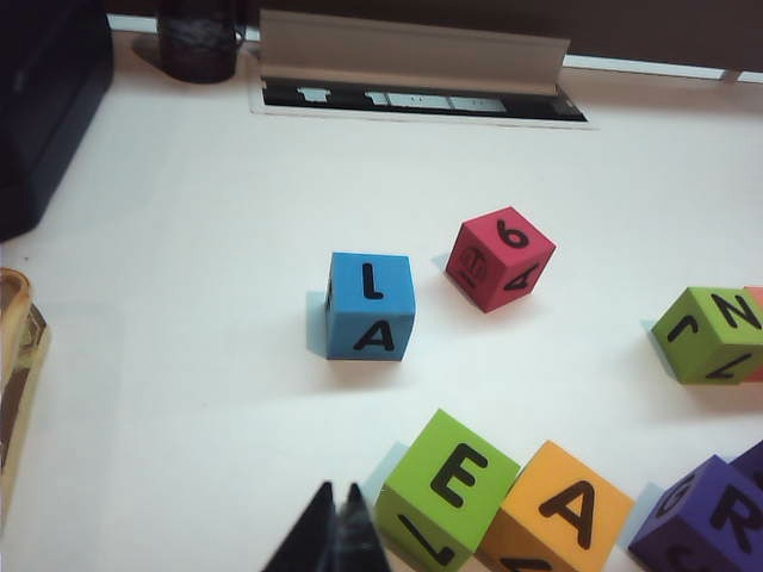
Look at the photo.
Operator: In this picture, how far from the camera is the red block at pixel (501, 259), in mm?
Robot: 372
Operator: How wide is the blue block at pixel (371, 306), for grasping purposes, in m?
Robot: 0.054
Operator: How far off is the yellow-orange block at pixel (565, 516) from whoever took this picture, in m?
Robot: 0.253
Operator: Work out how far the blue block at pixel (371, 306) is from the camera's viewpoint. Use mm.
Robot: 322
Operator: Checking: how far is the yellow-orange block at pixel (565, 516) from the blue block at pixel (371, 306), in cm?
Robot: 15.0
